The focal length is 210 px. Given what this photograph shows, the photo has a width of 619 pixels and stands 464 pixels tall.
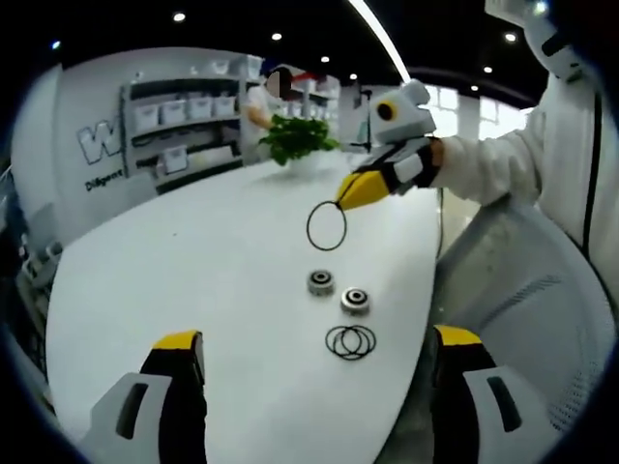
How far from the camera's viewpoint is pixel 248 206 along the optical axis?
2.036ft

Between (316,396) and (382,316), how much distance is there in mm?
139

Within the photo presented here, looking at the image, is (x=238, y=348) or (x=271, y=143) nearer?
(x=238, y=348)

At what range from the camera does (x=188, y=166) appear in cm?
198.2

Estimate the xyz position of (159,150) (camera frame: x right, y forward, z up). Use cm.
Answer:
(-190.9, 183.7, 107.5)

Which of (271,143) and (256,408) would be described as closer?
(256,408)

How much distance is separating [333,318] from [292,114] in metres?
3.705

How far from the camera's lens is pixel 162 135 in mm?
1787

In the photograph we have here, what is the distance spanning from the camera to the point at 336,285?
312mm

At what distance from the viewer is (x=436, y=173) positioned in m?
0.224

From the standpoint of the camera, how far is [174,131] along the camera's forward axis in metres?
1.886

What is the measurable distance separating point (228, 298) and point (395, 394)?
261 mm

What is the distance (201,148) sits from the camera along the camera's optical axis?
2.338 m

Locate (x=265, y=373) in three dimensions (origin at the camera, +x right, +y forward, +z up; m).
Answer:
(-0.053, 0.185, -0.149)

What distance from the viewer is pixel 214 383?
16.5cm

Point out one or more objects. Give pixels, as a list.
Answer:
- held ring [328,225]

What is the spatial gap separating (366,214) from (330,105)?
14.150ft
